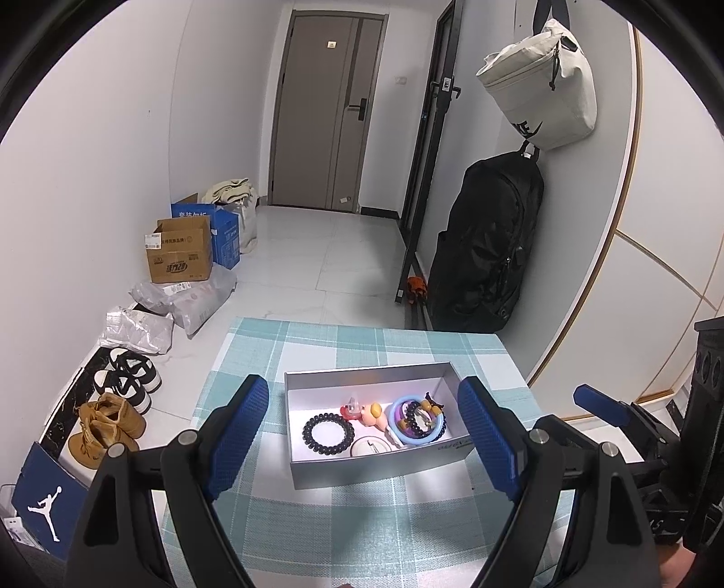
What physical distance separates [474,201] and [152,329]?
106.3 centimetres

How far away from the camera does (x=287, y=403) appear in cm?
23.6

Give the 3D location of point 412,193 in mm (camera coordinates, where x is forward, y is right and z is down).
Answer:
(2096, 412, -932)

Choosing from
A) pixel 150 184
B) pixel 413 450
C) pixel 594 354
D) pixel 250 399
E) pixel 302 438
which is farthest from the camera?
pixel 150 184

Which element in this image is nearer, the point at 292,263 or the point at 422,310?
the point at 422,310

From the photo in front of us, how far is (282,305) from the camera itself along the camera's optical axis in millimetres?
1176

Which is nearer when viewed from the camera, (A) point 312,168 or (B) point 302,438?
(B) point 302,438

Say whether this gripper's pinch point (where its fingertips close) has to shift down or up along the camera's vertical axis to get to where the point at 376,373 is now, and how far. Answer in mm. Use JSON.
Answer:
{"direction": "down", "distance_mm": 31}

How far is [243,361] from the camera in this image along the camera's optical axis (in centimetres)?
33.2

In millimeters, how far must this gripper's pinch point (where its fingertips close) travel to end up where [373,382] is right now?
158

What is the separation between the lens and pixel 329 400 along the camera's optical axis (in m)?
0.284

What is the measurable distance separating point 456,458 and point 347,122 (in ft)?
8.303

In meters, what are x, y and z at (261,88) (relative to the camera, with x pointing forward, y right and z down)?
(1.653, -0.820, -1.817)

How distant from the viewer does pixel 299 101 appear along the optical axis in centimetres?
190.4

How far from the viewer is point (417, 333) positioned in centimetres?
44.1

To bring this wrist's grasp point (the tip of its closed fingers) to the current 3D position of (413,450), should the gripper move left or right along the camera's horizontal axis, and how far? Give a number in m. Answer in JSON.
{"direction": "right", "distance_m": 0.043}

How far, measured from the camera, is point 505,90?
31.8cm

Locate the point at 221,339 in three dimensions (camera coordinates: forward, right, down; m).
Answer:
(0.935, -0.514, 0.117)

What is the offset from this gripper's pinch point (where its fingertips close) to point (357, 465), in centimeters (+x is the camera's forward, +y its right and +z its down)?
(6.5, -0.3, 8.9)

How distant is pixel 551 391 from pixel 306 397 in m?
0.611

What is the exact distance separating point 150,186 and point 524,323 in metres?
1.382

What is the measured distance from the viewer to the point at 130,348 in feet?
2.350

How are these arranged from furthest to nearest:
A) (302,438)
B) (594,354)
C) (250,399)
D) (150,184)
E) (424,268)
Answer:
1. (424,268)
2. (150,184)
3. (594,354)
4. (302,438)
5. (250,399)

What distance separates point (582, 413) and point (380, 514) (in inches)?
33.09

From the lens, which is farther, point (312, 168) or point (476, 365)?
point (312, 168)

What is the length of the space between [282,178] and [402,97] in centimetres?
132.6

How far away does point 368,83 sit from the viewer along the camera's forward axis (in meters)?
1.816
